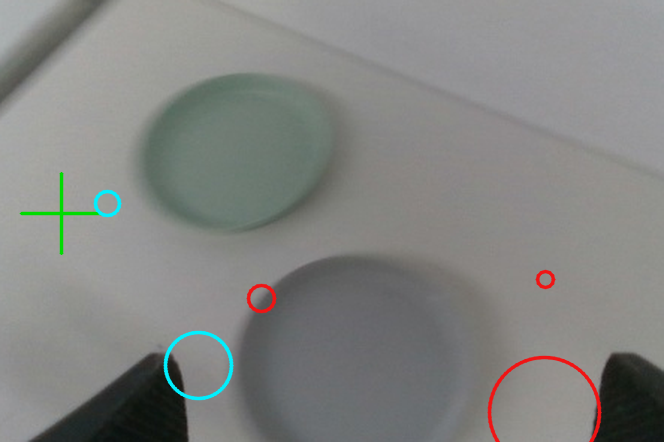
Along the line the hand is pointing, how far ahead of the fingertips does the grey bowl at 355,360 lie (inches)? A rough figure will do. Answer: ~14 inches.
